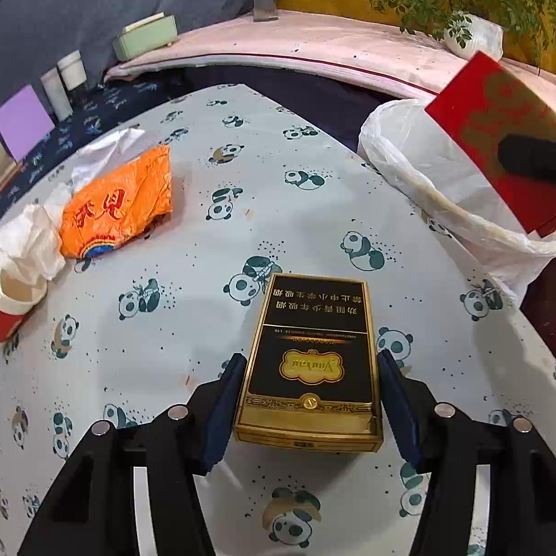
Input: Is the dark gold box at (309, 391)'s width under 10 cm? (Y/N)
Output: Y
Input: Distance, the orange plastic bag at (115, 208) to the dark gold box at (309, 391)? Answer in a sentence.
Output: The Euclidean distance from the orange plastic bag at (115, 208) to the dark gold box at (309, 391) measures 20.8 cm.
